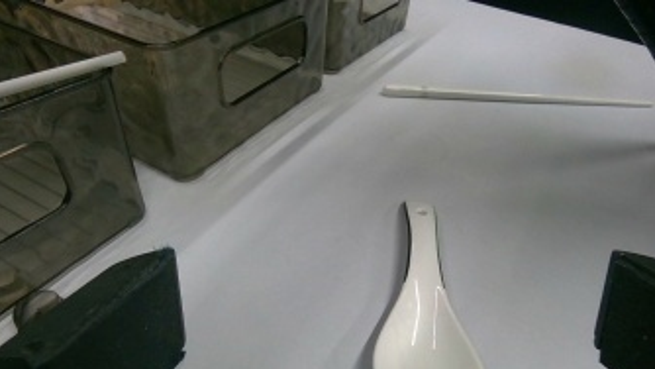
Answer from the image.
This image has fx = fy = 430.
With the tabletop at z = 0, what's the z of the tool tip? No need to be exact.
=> 8 centimetres
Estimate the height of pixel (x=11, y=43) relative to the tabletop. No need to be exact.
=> 7 centimetres
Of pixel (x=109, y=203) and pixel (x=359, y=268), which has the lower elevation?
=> Pixel (x=359, y=268)
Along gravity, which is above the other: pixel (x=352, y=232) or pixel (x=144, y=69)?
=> Pixel (x=144, y=69)
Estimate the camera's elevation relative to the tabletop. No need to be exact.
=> 16 centimetres
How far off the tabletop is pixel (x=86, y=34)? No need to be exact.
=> 7 centimetres
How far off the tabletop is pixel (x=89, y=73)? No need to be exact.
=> 8 centimetres
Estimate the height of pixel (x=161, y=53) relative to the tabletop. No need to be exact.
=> 7 centimetres
